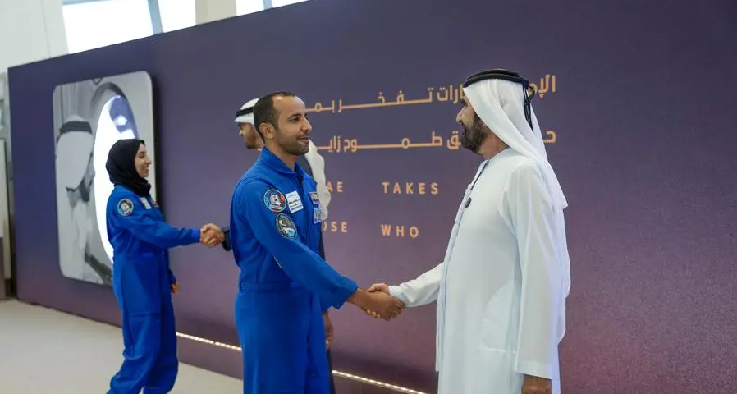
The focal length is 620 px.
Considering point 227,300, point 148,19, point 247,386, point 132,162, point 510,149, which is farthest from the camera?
point 148,19

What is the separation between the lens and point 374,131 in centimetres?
357

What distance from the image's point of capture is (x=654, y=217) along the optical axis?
8.61 ft

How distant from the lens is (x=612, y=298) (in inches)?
109

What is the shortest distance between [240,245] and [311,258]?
1.08 ft

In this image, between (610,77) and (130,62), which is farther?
(130,62)

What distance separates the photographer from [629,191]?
8.80 ft

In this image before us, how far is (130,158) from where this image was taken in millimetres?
3346

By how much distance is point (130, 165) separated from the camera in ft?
11.0

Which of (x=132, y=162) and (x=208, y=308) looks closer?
(x=132, y=162)

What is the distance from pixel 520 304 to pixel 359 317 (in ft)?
7.02

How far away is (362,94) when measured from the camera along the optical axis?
3.61 meters

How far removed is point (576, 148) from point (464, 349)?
133 cm

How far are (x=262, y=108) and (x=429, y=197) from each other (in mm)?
1276

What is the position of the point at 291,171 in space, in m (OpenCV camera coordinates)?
(-0.29, -0.10, 2.35)

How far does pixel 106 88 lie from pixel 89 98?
0.99ft

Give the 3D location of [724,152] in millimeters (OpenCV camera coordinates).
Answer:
(1386, -174, 2430)

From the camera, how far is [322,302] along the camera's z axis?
7.48ft

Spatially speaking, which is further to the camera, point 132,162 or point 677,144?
point 132,162

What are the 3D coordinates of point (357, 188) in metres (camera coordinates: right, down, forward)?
(-0.07, -0.05, 3.71)

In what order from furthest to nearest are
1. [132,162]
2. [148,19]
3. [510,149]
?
[148,19] → [132,162] → [510,149]

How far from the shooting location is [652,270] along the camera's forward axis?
2.65 metres

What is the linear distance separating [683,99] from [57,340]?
494 cm
